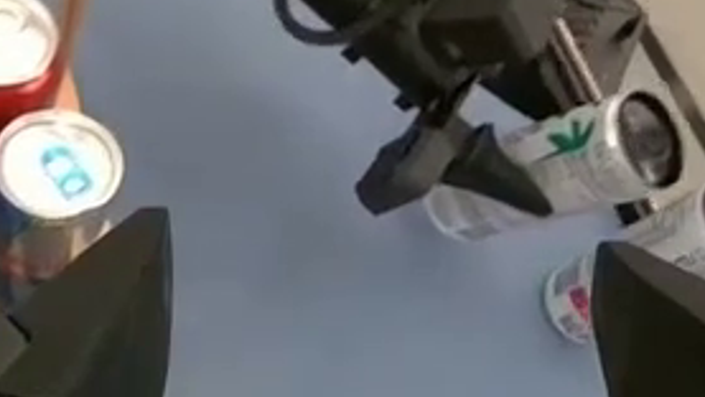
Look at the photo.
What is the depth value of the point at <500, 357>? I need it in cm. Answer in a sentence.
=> The point at <500, 357> has a depth from the camera of 57.4 centimeters.
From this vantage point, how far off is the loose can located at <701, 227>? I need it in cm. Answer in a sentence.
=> The depth of the loose can located at <701, 227> is 46.3 centimeters.
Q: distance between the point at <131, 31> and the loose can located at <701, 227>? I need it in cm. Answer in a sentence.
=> The real-world distance between the point at <131, 31> and the loose can located at <701, 227> is approximately 38.6 centimeters.
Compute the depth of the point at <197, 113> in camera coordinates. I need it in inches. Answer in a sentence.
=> The camera sees the point at <197, 113> at a depth of 21.9 inches.
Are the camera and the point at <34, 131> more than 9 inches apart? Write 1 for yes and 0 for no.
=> 1
